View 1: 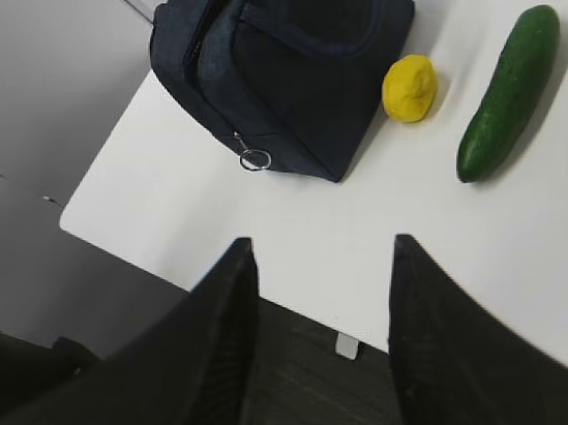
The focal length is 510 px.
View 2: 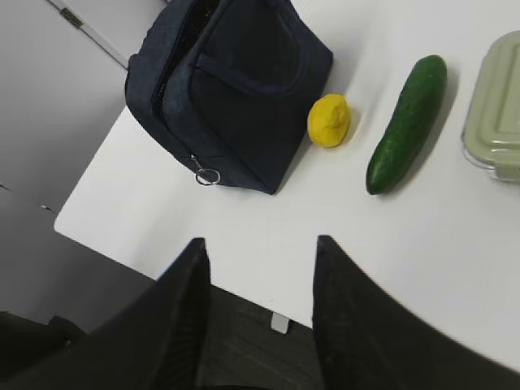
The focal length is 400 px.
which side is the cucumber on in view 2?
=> Right.
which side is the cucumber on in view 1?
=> Right.
